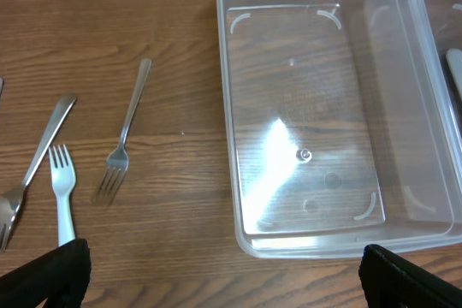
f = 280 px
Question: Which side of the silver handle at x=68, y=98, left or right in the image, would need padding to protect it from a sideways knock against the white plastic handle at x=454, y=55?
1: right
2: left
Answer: 1

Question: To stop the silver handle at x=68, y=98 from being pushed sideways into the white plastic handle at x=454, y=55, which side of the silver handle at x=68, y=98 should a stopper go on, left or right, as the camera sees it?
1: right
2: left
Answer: 1

